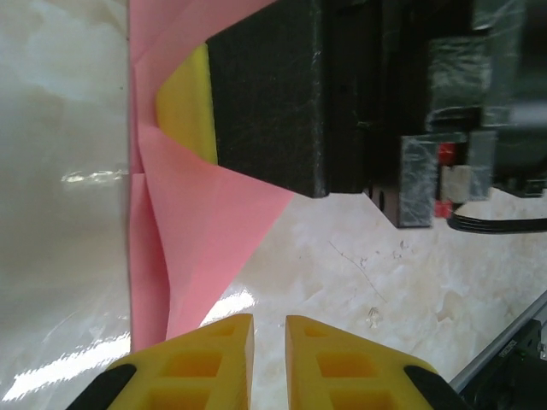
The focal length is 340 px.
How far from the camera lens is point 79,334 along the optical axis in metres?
0.12

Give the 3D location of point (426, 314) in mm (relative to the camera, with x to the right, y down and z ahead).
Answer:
(130, 87, 272)

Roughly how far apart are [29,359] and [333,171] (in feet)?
0.39

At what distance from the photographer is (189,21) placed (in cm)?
13.8

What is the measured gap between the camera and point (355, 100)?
90 mm

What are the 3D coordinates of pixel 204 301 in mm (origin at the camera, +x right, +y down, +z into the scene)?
(-29, 42, 153)

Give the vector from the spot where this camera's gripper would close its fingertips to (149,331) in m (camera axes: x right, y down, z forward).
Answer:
(-0.050, 0.017, 0.044)

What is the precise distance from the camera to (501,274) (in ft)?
1.20

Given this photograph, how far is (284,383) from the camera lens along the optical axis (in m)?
0.18

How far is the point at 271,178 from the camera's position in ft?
0.32

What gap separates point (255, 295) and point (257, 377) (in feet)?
0.14

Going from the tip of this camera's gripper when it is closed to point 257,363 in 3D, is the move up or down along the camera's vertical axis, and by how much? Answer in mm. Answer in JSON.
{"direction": "down", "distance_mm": 46}

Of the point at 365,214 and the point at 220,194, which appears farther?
the point at 365,214

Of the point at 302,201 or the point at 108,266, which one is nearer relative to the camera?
the point at 108,266

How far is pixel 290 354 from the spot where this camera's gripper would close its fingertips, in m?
0.02

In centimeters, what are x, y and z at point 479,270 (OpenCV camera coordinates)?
(21.0, 6.2, 33.1)

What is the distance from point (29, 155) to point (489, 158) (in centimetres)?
13.3

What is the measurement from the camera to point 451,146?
0.245 feet

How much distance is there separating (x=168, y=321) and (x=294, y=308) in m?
0.07

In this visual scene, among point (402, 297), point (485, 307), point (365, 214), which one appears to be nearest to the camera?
point (365, 214)

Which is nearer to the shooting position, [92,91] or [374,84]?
[374,84]

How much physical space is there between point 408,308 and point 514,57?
22.1cm

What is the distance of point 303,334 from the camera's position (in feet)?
0.26

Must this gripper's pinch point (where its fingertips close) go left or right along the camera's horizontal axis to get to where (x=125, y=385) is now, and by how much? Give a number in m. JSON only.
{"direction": "left", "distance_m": 0.025}

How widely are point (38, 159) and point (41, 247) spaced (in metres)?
0.03

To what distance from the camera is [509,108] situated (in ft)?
0.24

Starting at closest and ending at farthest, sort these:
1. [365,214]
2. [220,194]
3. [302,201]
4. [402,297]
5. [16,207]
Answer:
1. [16,207]
2. [220,194]
3. [302,201]
4. [365,214]
5. [402,297]
